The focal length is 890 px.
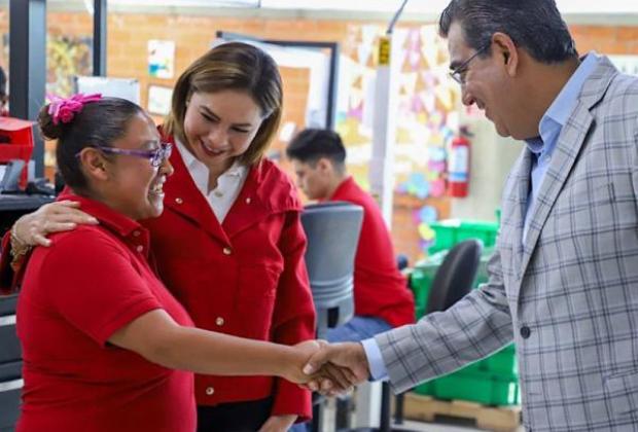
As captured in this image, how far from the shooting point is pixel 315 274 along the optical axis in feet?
10.3

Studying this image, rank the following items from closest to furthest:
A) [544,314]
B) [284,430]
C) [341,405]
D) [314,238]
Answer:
1. [544,314]
2. [284,430]
3. [314,238]
4. [341,405]

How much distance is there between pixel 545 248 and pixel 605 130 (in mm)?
218

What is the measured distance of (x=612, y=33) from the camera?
579 cm

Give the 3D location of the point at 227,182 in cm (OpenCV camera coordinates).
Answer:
(-20, -7, 197)

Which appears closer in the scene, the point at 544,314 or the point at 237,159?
the point at 544,314

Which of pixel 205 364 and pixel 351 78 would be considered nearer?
pixel 205 364

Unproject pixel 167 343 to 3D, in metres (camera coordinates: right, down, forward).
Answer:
(-0.25, 0.21, 1.50)

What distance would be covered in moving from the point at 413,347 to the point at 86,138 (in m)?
0.82

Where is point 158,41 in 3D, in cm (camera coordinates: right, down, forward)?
(-117, -128, 652)

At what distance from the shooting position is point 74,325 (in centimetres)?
148

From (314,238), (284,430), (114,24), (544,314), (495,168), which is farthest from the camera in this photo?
(114,24)

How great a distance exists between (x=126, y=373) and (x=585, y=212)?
2.69ft

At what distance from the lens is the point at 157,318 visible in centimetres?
150

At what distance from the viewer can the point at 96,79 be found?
2.50 m

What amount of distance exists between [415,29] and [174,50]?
175cm

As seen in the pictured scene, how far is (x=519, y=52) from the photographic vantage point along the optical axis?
5.06 ft

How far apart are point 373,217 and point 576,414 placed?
2367 millimetres

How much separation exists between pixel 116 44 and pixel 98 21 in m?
4.02

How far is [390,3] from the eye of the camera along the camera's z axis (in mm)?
3893

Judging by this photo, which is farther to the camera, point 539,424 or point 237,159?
point 237,159

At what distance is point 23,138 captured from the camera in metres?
2.37

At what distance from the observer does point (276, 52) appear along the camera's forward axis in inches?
154
